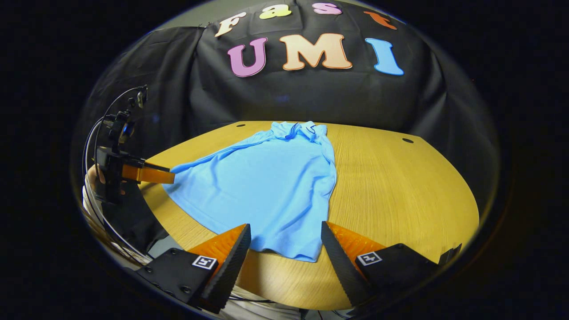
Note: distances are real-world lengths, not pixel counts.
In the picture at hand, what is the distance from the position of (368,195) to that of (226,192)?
0.258m

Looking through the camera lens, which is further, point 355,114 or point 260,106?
point 260,106

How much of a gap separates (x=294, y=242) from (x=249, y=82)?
916 millimetres

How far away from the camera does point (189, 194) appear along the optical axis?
0.800 feet

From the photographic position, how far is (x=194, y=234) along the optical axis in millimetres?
152

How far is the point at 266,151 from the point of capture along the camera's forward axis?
0.410 metres

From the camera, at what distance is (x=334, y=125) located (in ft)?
2.208

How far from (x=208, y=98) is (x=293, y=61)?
0.683 metres

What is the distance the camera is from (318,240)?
14.5cm

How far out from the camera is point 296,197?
0.227 metres

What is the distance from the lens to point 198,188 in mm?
258

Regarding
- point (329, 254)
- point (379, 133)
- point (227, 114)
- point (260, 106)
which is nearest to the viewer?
point (329, 254)

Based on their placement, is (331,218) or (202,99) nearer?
(331,218)

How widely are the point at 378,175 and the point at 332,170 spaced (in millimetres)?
105

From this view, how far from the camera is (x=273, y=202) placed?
0.222 metres

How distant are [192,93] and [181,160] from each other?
0.811 metres

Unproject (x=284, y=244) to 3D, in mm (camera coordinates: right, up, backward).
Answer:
(-1, -109, -144)

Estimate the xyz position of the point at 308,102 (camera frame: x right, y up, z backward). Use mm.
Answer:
(122, 379, -698)

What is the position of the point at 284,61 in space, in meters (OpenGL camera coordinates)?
(-0.008, 0.644, -0.584)

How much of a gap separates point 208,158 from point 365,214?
0.413 m

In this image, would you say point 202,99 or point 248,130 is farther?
point 202,99

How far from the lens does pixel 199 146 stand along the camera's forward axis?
1.690 ft

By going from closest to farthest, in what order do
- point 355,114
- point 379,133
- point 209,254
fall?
point 209,254, point 379,133, point 355,114
